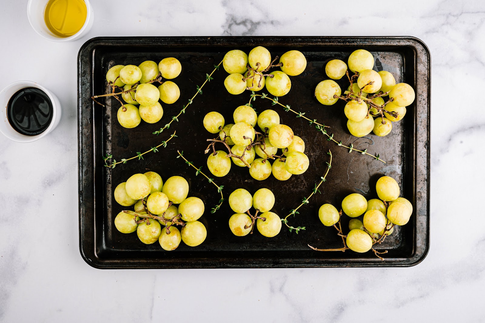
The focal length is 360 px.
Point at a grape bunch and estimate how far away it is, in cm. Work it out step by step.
Pixel: (365, 95)
Endpoints: (325, 68), (402, 118)
Apparent span = sqrt((402 - 325)^2 + (118 - 68)^2) = 92 px
Actual span ≈ 10.5 cm
Depth = focal length * actual span / apparent span = 360 * 10.5 / 92 = 41.1 cm
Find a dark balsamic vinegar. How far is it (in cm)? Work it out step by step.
Pixel: (29, 111)
Endpoints: (29, 87), (30, 135)
Apparent span = sqrt((30 - 29)^2 + (135 - 87)^2) = 48 px
Actual span ≈ 5.8 cm
Depth = focal length * actual span / apparent span = 360 * 5.8 / 48 = 43.5 cm
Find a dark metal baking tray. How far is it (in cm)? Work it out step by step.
Pixel: (288, 191)
Endpoints: (80, 155), (429, 155)
Apparent span = 429 - 80 = 349 px
Actual span ≈ 42.1 cm
Depth = focal length * actual span / apparent span = 360 * 42.1 / 349 = 43.4 cm
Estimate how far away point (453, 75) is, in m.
0.45
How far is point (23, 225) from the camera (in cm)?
45.4
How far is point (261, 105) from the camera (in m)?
0.43
